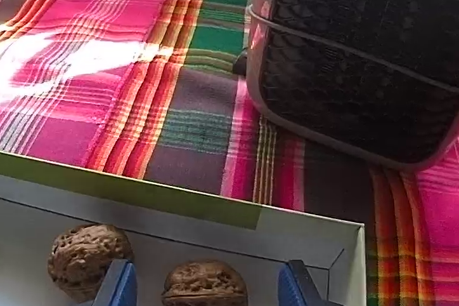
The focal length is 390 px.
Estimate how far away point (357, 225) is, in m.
0.128
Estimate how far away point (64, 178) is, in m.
0.144
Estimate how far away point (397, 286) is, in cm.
15.2
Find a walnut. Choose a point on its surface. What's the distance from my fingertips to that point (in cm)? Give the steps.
Where the fingertips would meet: at (207, 279), depth ≈ 12.9 cm
Walnut: at (205, 297), depth ≈ 12.2 cm
Forward = object depth − fingertip depth = 12.2 − 12.9 = -0.7 cm
Right of the fingertips ≈ -0.1 cm
Down from the fingertips ≈ 0.4 cm
Straight-line distance = √(forward² + right² + down²) = √((-0.7)² + (-0.1)² + 0.4²) = 0.8 cm
